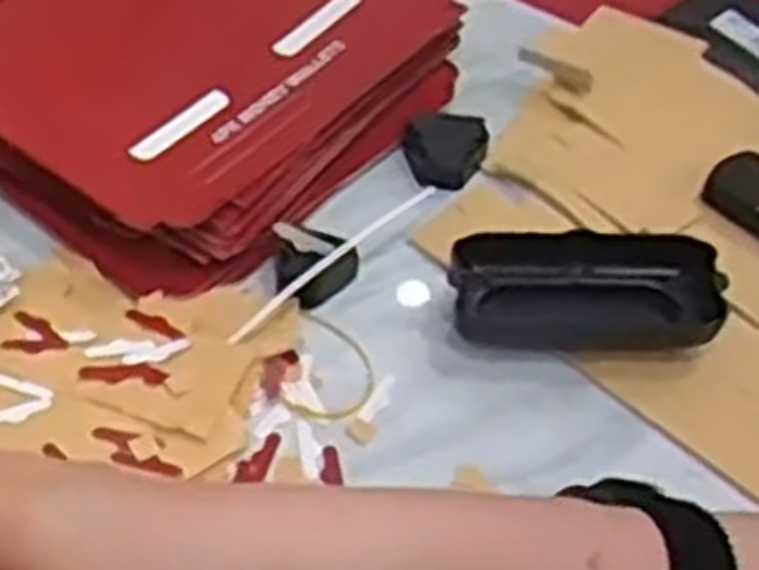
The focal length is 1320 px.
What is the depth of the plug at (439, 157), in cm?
62.6
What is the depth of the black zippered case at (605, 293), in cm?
56.5
